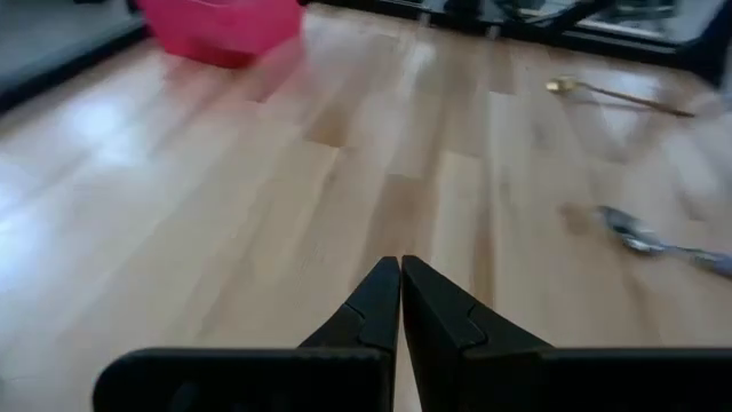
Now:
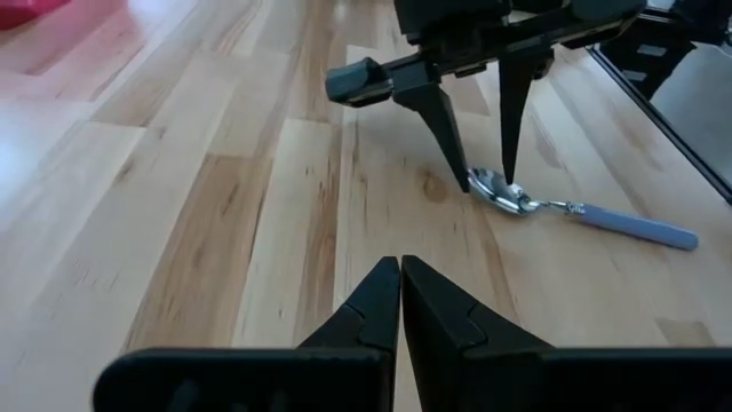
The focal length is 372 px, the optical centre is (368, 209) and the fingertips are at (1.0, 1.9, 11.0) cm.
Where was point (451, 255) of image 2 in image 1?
[591, 282]
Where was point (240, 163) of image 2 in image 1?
[413, 183]
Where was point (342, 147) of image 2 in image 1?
[493, 179]
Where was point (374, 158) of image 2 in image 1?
[521, 191]
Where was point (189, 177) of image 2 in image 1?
[375, 190]
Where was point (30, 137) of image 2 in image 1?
[264, 148]
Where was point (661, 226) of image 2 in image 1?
out of view
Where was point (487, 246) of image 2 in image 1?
[626, 280]
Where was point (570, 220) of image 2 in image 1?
[701, 266]
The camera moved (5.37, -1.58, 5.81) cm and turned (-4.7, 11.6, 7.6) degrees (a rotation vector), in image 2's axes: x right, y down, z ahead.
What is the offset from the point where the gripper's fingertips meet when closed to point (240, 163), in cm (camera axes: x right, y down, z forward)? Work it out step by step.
In image 1: (413, 183)
Lens distortion: small
Corrected for the turn = (413, 183) rotated by (4.7, -11.6, -7.6) degrees = (332, 151)
Disparity in x = 332 - 240 = 92 px
Pixels from centre = 332 - 368 = -36 px
Depth = (focal length * move right - pixels from centre * move ahead) / disparity = (372 * 5.37 - (-36) * 5.81) / 92 = (1997.64 - (-209.16)) / 92 = 2206.8 / 92 = 24.0 cm
Right of the camera = (x - centre x) * depth / focal length = (240 - 368) * 24.0 / 372 = -8.3 cm
Down from the camera = (y - centre y) * depth / focal length = (163 - 209) * 24.0 / 372 = -3.0 cm
From the fingertips = (right, down, depth) - fingertips = (-8.3, -3.0, 24.0) - (1.0, 1.9, 11.0) = (-9.3, -4.9, 13.0) cm
Between the fingers? no
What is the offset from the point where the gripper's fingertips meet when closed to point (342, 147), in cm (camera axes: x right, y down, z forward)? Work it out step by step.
In image 1: (493, 179)
Lens distortion: small
Corrected for the turn = (493, 179) rotated by (4.7, -11.6, -7.6) degrees = (408, 139)
Disparity in x = 408 - 342 = 66 px
Pixels from centre = 408 - 368 = 40 px
Depth = (focal length * move right - pixels from centre * move ahead) / disparity = (372 * 5.37 - 40 * 5.81) / 66 = (1997.64 - 232.4) / 66 = 1765.24 / 66 = 26.7 cm
Right of the camera = (x - centre x) * depth / focal length = (342 - 368) * 26.7 / 372 = -1.9 cm
Down from the camera = (y - centre y) * depth / focal length = (147 - 209) * 26.7 / 372 = -4.4 cm
From the fingertips = (right, down, depth) - fingertips = (-1.9, -4.4, 26.7) - (1.0, 1.9, 11.0) = (-2.9, -6.3, 15.7) cm
Between the fingers? no
